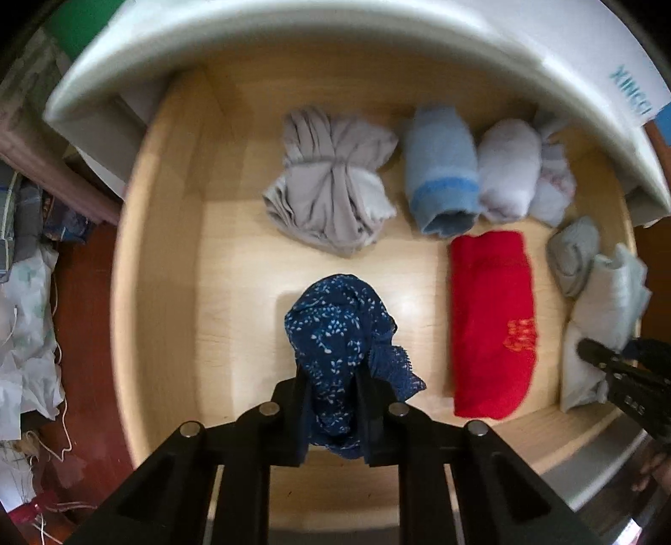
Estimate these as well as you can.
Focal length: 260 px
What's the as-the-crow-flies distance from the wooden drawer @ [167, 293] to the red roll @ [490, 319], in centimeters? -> 20.7cm
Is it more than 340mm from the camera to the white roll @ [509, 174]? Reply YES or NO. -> NO
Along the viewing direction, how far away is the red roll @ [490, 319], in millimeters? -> 150mm
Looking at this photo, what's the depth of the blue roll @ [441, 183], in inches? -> 5.6in
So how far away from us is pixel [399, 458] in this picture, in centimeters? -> 5.9cm
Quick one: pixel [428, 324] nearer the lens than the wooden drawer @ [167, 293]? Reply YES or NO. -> NO
